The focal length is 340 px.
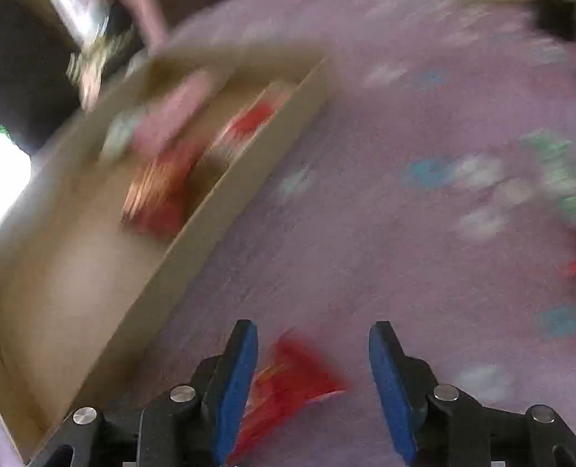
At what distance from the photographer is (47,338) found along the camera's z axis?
0.18 meters

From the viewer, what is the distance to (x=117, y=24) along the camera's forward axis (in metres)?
1.36

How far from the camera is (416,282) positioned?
0.15 meters

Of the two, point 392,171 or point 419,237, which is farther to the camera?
point 392,171

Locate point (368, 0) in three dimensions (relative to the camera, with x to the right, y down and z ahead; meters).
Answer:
(0.090, -0.277, 0.324)

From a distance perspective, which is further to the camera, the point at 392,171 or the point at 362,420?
the point at 392,171

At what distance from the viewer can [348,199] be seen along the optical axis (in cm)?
18.0

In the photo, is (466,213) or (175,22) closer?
(466,213)

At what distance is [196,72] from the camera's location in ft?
0.96

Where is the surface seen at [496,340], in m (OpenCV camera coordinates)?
(0.089, 0.046, 0.122)

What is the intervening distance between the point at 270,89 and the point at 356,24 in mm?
140

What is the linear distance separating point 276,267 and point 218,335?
0.146ft

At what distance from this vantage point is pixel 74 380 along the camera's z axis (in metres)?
0.16

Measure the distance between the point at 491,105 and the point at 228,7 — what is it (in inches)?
14.92

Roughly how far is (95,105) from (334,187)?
0.808ft

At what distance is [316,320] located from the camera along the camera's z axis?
150 millimetres

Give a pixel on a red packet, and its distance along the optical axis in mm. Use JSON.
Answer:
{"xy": [284, 386], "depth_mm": 131}

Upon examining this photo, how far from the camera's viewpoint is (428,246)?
0.504ft
